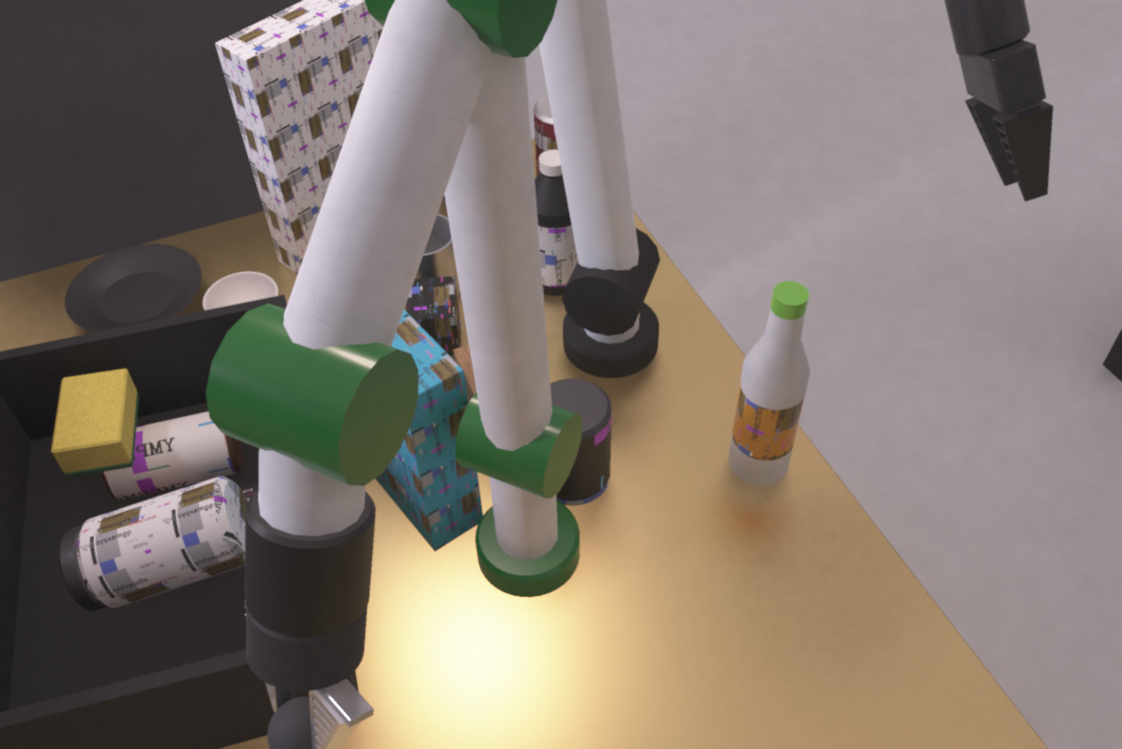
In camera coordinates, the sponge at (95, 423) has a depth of 95 centimeters.
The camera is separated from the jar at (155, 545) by 82 centimeters.
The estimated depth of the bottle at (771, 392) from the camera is 92 centimeters.
